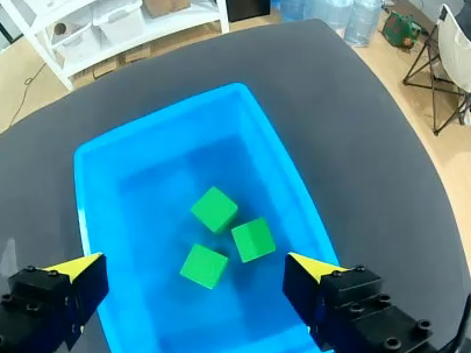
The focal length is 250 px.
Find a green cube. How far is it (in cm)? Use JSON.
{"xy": [202, 267], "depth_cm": 18.6}
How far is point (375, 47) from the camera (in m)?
1.16
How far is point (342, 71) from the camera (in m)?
0.28
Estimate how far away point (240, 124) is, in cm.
24.8
